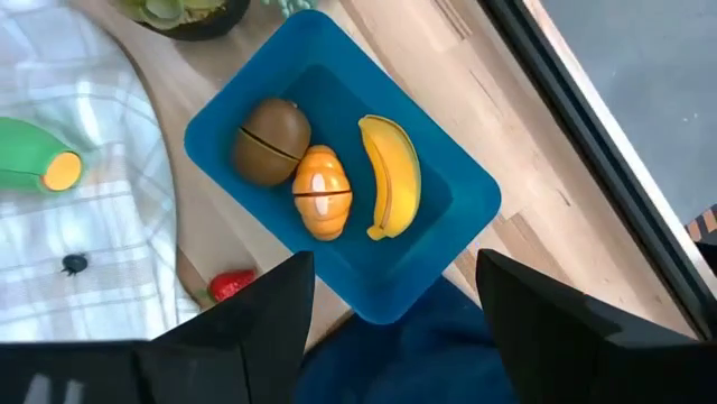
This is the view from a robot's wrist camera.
Q: Judging by the camera image, is 'the gripper is not to the right of the red strawberry at pixel column 232, row 281' true or false?
A: false
Q: Scanning this photo from top to bottom, which do you reach first, the yellow banana at pixel column 387, row 141 or the red strawberry at pixel column 232, row 281?
A: the yellow banana
Q: Would pulling the yellow banana at pixel column 387, row 141 toward the red strawberry at pixel column 232, row 281 mean dragging it to the left in the image?
A: yes
